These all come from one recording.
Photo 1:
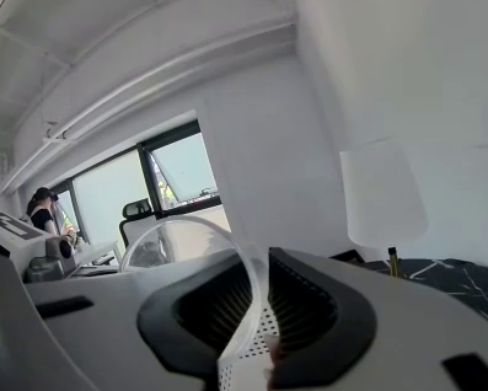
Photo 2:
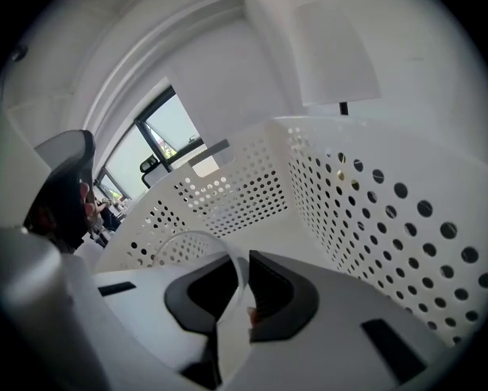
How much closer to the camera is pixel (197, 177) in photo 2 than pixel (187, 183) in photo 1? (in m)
1.86 metres
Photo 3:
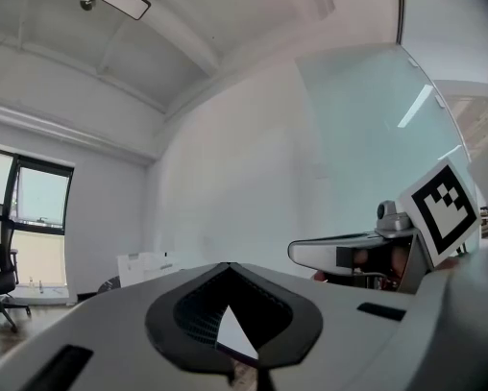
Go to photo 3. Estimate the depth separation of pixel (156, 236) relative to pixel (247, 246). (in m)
approx. 0.60 metres
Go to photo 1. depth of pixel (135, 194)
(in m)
approx. 2.24 metres
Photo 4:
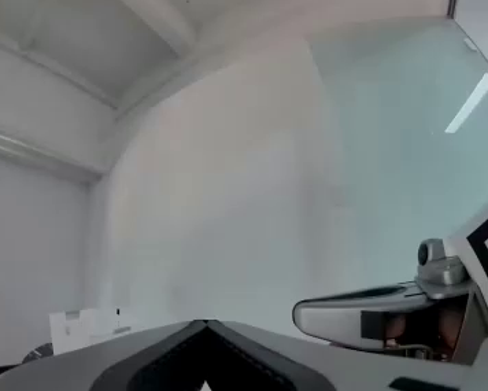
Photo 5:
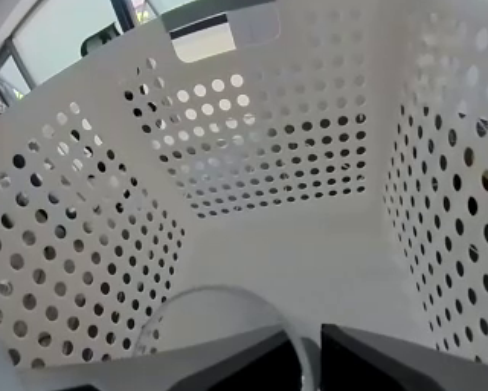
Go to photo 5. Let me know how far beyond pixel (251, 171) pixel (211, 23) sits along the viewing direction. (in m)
approx. 1.23 metres
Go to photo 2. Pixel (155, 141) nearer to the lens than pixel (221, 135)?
no
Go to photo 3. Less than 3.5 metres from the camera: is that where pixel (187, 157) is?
yes
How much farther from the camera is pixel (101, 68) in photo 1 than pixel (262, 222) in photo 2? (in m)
1.27 metres
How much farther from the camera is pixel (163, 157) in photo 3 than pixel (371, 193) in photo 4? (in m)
0.90 metres
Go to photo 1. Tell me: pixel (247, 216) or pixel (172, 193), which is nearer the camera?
pixel (247, 216)
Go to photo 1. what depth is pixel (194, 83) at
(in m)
approx. 1.49 metres
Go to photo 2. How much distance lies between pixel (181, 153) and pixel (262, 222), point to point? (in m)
approx. 1.87 metres
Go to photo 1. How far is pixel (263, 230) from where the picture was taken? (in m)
approx. 1.69 metres
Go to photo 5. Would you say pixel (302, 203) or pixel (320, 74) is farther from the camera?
pixel (302, 203)
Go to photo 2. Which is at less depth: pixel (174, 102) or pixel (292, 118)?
pixel (292, 118)
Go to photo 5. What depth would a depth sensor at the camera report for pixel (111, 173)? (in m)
approx. 0.20 metres
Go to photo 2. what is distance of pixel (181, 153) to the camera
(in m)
approx. 1.69 metres
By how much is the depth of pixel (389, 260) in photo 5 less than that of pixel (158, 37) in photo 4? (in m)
1.62 metres
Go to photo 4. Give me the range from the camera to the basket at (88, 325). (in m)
approx. 0.68 metres
